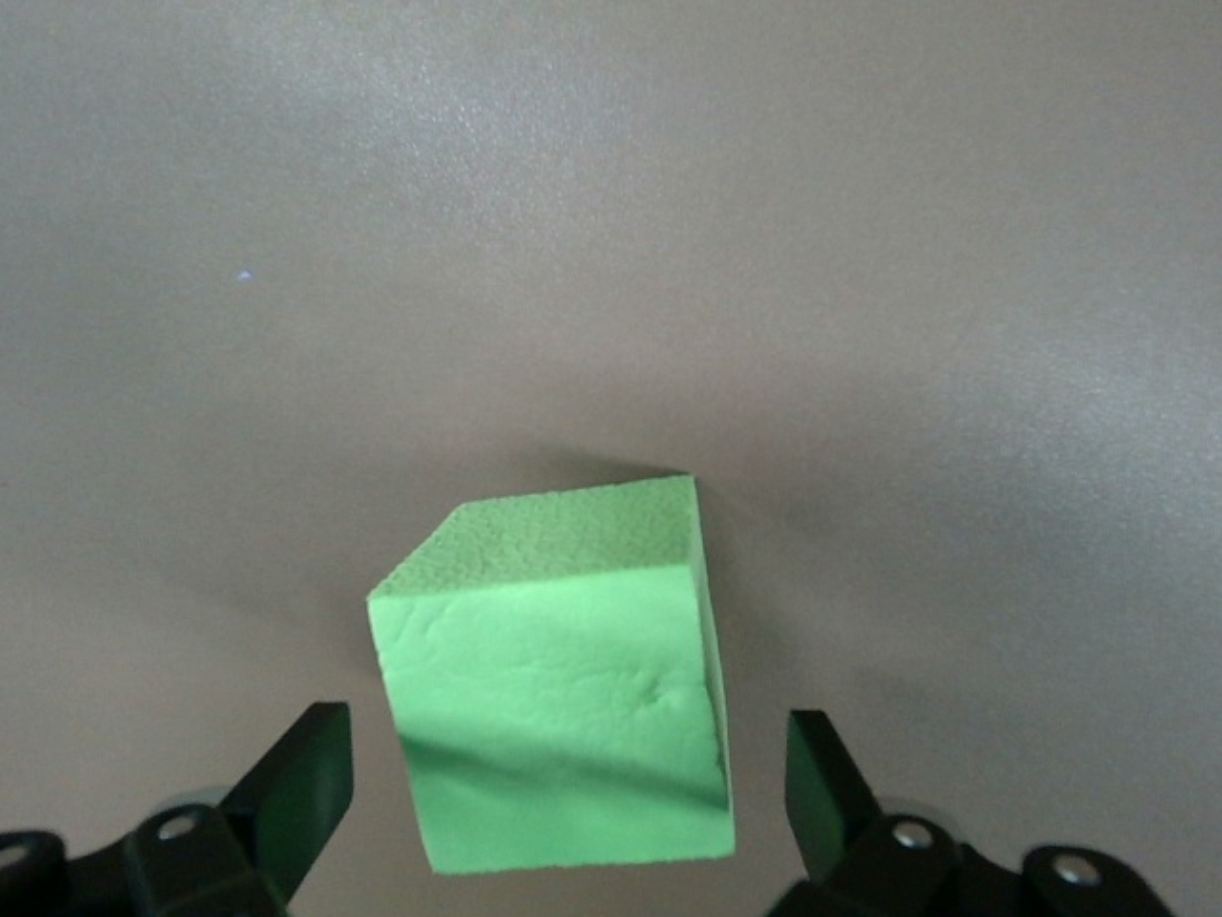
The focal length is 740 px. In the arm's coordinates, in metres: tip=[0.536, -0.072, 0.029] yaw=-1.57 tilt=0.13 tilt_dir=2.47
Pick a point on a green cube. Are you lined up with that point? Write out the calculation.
Green cube: at (556, 684)
Going straight down, the gripper lands at: (570, 746)
Offset right in the image: about 0.002 m
Offset up in the image: about 0.028 m
Image right, in the arm's axes = (cos(yaw), sin(yaw)) = (cos(-1.57), sin(-1.57)) = (0.001, -1.000)
Image up, in the arm's axes = (-sin(yaw), cos(yaw)) = (1.000, 0.001)
Move = offset right * image right + offset up * image up = 0.002 * (0.001, -1.000) + 0.028 * (1.000, 0.001) = (0.028, -0.002) m
New position = tip + move = (0.536, -0.072) + (0.028, -0.002) = (0.564, -0.074) m
Distance to move = sqrt(0.028^2 + (-0.002)^2) = 0.028 m
Lined up (within 0.02 m)? 0.028 >= 0.02, so no
